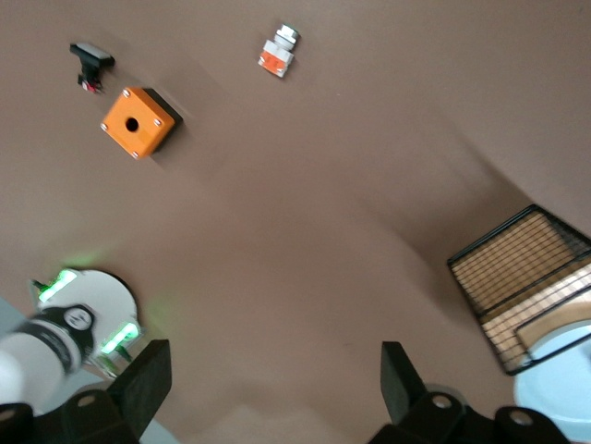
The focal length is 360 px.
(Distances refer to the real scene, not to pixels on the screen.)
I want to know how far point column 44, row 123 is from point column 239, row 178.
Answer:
About 0.351 m apart.
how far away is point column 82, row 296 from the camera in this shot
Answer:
Depth: 0.653 m.
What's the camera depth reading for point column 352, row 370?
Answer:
Somewhere near 0.696 m.
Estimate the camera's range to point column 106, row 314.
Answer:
It's about 0.653 m away.
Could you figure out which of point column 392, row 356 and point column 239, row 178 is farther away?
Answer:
Point column 239, row 178 is farther.
